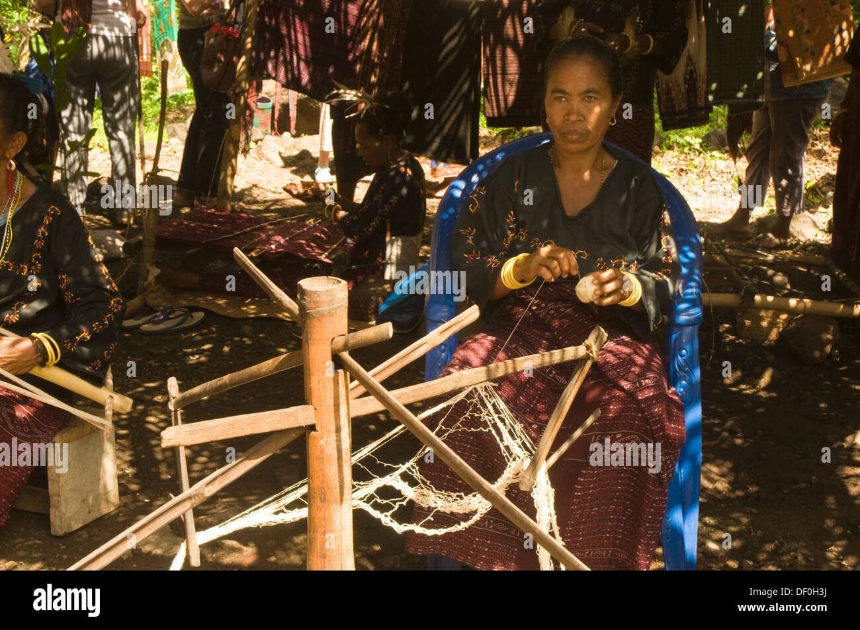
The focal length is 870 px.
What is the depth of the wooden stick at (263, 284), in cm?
179.9
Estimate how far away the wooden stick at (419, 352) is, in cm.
193.3
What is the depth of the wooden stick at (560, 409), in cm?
190.5
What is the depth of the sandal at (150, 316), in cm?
525.8
